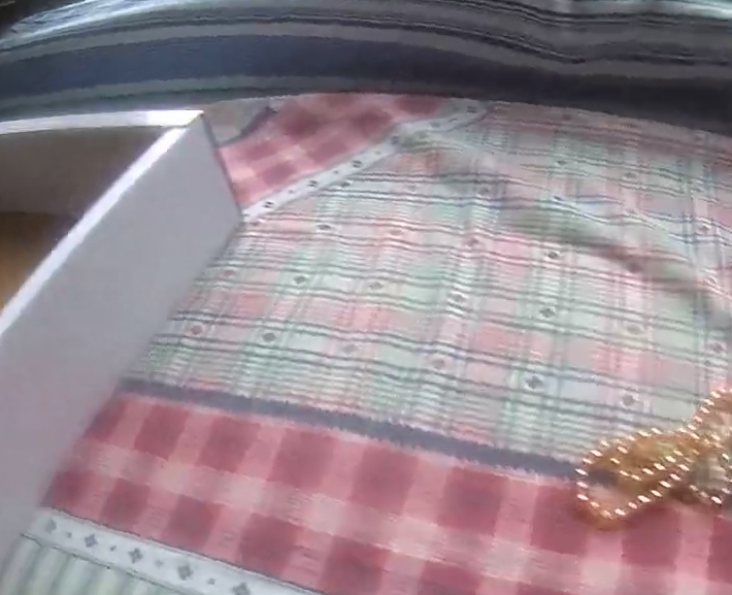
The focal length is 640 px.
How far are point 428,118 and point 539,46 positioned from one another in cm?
11.4

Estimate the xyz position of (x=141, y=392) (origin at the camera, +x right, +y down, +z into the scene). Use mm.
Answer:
(-138, 55, 373)

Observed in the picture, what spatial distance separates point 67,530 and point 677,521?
32.6 centimetres

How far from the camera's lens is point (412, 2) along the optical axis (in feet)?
1.661

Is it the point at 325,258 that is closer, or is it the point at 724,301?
the point at 724,301

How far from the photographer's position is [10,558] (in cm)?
30.5

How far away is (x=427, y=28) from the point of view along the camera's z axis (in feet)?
1.701

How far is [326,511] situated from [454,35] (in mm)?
410

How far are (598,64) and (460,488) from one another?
37.5 centimetres

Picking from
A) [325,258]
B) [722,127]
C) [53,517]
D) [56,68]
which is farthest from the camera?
[56,68]

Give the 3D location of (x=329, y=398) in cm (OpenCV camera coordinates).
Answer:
(-2.0, 5.5, 34.5)

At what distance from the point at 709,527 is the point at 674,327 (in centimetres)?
12.7

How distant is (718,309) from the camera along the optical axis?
343 millimetres

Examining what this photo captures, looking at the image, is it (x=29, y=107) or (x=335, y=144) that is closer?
(x=335, y=144)

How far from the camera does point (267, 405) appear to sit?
348 mm

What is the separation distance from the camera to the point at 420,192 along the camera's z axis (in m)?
0.461

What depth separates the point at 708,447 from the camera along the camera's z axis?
0.278 meters

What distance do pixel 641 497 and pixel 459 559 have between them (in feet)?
0.308

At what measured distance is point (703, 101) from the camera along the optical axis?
466 millimetres

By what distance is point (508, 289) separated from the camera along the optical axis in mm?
383

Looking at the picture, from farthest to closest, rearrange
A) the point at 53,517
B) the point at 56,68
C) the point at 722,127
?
the point at 56,68 → the point at 722,127 → the point at 53,517

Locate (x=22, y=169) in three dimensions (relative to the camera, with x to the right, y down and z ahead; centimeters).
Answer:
(-30.2, -13.3, 50.9)
